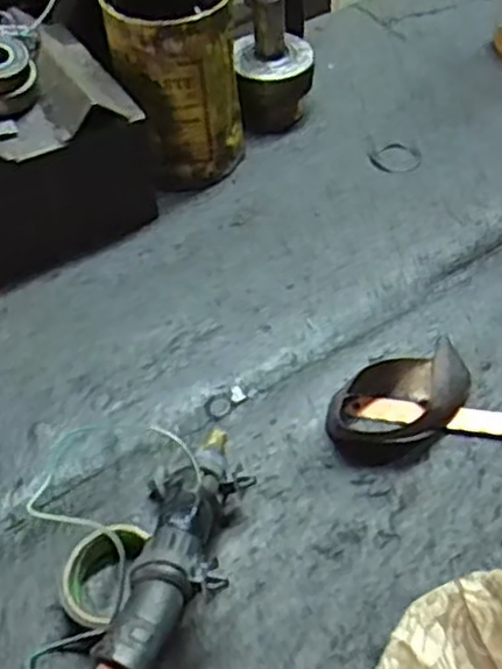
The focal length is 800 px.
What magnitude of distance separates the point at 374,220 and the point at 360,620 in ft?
0.786

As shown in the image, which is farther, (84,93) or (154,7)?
(154,7)

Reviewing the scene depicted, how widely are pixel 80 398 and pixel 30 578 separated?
8.9 centimetres

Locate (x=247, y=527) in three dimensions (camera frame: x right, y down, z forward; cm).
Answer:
(-0.1, 8.2, 34.7)

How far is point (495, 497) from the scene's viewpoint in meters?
0.351

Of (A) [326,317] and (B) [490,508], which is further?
(A) [326,317]

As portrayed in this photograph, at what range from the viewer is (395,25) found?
0.644m

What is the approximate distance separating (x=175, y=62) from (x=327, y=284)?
148 mm

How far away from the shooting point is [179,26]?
1.390ft

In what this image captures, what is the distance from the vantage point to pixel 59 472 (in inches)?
14.63

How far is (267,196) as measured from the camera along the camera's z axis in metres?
0.496

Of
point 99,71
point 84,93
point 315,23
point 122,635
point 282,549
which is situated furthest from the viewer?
point 315,23

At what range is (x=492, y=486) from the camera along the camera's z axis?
355 mm

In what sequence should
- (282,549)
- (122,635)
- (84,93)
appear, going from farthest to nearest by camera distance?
(84,93) → (282,549) → (122,635)

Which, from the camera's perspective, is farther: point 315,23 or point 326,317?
point 315,23

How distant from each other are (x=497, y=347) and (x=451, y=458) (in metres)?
0.074

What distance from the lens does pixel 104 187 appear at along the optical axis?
17.74 inches

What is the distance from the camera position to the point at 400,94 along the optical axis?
56.8 cm

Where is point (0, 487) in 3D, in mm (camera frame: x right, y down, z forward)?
(-111, 68, 369)

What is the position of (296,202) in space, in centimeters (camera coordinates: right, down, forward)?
(2.8, -8.1, 49.0)

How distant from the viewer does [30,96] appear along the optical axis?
1.436 feet

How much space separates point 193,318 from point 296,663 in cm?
18.4

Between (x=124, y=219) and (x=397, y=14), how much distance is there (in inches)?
13.16
